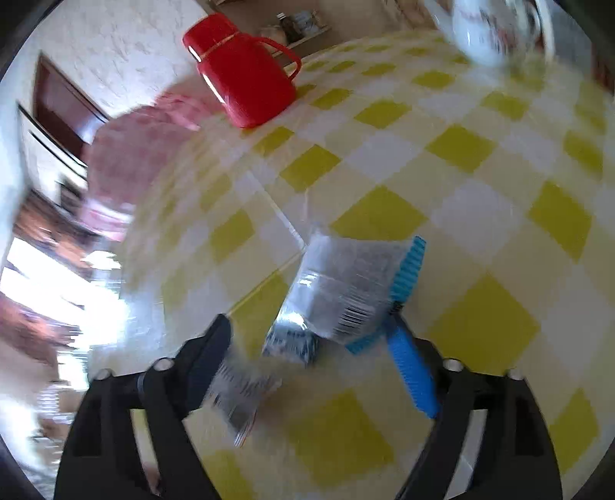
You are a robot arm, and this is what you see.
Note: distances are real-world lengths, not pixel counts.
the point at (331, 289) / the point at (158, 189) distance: 61.8 centimetres
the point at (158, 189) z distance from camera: 53.0 centimetres
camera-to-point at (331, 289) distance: 12.0 centimetres
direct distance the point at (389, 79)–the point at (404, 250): 31.3 centimetres
